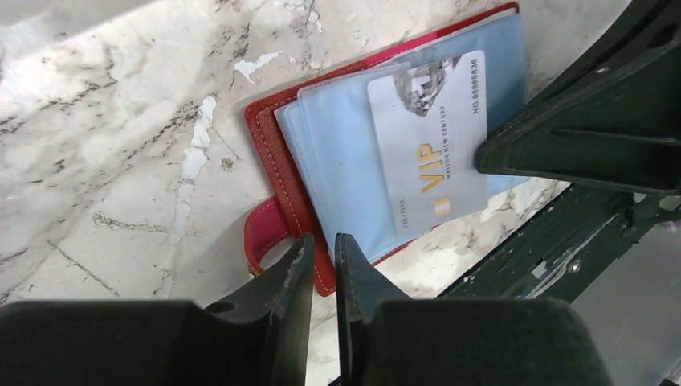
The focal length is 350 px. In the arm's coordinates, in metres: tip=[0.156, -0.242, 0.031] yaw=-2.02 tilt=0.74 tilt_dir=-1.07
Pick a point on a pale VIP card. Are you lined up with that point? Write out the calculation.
Pale VIP card: at (429, 104)
Going straight down, the gripper lands at: (315, 232)
Gap right in the image: about 0.056 m
Gap up in the image: about 0.056 m
Image right, in the arm's axes = (cos(yaw), sin(yaw)) = (cos(-2.02), sin(-2.02)) = (-0.434, -0.901)
Image up, in the arm's axes = (-sin(yaw), cos(yaw)) = (0.901, -0.434)
Move = gap right * image right + gap up * image up = 0.056 * (-0.434, -0.901) + 0.056 * (0.901, -0.434) = (0.026, -0.075) m
Target = tip + move = (0.156, -0.242) + (0.026, -0.075) = (0.182, -0.317) m
Length of the move = sqrt(0.026^2 + (-0.075)^2) = 0.079 m
Lined up (within 0.02 m)? 0.079 >= 0.02, so no
